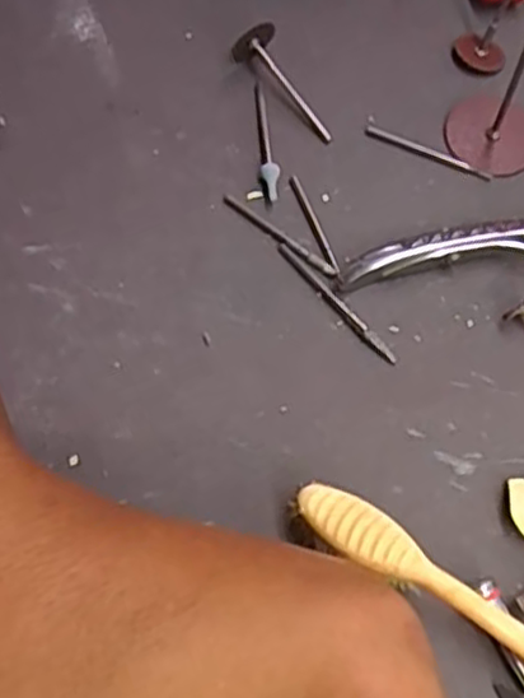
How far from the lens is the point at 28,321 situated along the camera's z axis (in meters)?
0.25

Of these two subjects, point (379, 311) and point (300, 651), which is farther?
point (379, 311)

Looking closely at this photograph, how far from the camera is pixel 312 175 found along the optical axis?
0.866 ft

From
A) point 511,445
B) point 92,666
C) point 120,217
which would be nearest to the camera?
point 92,666

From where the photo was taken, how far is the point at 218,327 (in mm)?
242

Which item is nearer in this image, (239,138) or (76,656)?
(76,656)

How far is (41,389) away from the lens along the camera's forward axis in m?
0.23

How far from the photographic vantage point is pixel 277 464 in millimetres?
221

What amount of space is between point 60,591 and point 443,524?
0.362 feet

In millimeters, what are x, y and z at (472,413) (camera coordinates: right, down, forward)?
(58, 18, 227)

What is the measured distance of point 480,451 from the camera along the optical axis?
0.731 ft

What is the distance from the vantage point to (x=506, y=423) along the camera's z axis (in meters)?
0.23

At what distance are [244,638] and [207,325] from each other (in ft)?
0.39

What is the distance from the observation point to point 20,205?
0.856ft

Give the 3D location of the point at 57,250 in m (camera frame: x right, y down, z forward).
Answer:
(-0.061, -0.030, 0.255)

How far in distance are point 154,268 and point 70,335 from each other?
3.1 cm

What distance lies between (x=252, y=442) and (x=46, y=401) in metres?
0.06

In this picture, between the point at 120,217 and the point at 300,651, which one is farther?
the point at 120,217

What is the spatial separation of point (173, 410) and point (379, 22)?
0.17 metres

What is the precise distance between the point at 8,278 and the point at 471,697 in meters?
0.17

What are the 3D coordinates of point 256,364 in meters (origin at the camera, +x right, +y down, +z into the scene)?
(-0.001, 0.004, 0.236)

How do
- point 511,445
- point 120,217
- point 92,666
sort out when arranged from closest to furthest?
point 92,666, point 511,445, point 120,217

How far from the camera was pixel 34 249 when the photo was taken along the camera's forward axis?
0.836 feet
